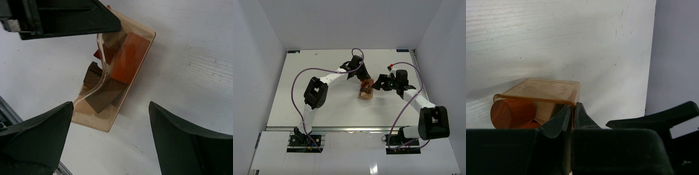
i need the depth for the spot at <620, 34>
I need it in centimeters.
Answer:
approx. 32.1 centimeters
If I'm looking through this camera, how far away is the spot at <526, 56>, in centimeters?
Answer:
approx. 19.2 centimeters
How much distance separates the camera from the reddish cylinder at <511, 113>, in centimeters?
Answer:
approx. 12.3 centimeters
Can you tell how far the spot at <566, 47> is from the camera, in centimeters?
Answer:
approx. 23.2 centimeters
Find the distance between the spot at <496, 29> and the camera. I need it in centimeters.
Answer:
approx. 16.0 centimeters
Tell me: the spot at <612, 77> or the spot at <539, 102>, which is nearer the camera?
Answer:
the spot at <539, 102>
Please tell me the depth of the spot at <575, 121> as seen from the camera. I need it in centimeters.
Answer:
approx. 9.2 centimeters
